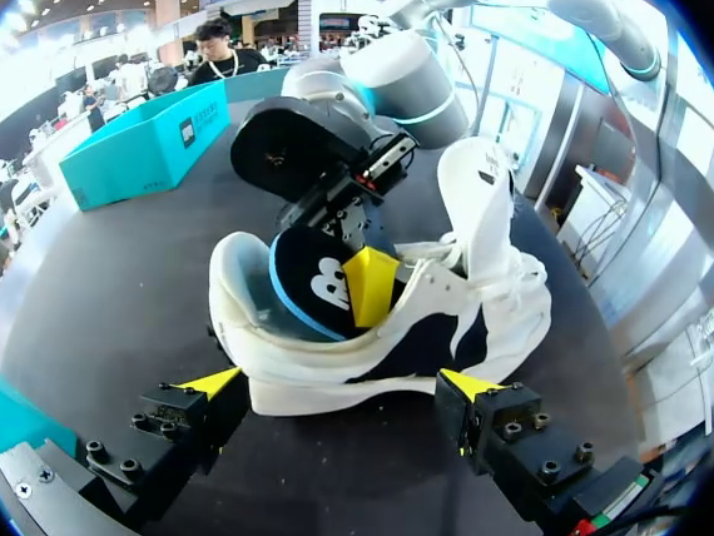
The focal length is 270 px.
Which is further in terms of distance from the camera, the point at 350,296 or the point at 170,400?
the point at 350,296

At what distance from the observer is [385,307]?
0.448 ft

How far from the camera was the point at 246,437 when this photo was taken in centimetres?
15.7

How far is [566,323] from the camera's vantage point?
0.24 m

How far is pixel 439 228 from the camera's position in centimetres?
33.3

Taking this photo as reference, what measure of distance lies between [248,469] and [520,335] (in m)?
0.23

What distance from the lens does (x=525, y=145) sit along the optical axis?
2.15 meters

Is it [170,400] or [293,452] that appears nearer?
[170,400]

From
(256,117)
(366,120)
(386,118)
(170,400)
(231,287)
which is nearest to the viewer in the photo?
(170,400)

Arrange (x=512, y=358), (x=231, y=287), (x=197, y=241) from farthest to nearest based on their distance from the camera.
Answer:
(x=197, y=241), (x=512, y=358), (x=231, y=287)

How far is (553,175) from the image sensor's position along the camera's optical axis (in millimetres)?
1459

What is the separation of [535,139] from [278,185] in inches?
89.25

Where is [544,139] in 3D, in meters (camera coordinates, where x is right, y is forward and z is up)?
(1.398, 1.427, 0.948)

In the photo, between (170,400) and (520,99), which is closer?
(170,400)

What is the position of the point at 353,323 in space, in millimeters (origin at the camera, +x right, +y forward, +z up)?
(-1, 129, -28)

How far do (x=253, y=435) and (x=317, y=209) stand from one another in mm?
176

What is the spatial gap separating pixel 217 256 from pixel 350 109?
0.19 metres

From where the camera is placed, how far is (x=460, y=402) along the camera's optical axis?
0.08 meters

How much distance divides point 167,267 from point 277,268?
24.0 cm

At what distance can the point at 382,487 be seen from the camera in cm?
14.1

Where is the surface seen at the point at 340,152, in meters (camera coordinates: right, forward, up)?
(-0.011, 0.167, 0.078)

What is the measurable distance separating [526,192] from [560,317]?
203.6cm

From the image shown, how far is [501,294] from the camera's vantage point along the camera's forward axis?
0.15m
